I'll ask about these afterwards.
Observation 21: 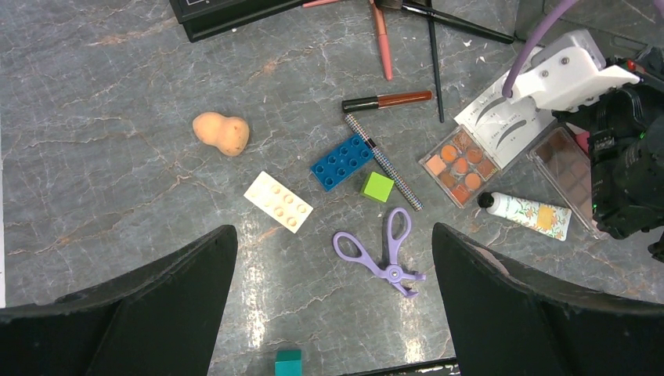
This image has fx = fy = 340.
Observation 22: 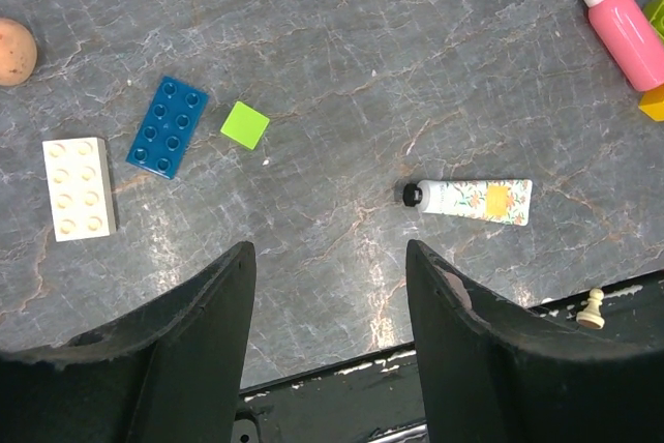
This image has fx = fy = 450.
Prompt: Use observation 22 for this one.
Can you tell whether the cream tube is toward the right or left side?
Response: right

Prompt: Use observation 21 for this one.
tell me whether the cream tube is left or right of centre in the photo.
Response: right

